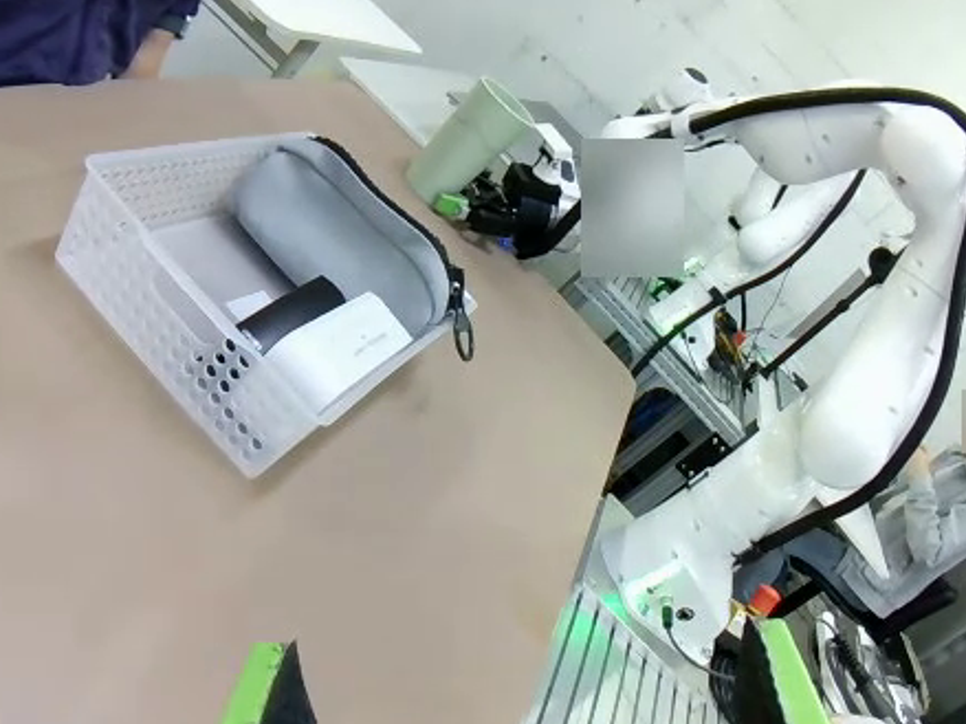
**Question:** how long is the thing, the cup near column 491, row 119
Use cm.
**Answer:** 16.7 cm.

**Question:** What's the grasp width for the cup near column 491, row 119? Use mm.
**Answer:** 73 mm.

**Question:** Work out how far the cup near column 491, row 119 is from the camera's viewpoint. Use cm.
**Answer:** 90.5 cm.

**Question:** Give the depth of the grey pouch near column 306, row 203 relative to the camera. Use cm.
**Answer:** 61.1 cm.

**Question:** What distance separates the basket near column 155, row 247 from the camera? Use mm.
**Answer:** 417 mm.

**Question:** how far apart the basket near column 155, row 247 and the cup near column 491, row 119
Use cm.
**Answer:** 58.7 cm.

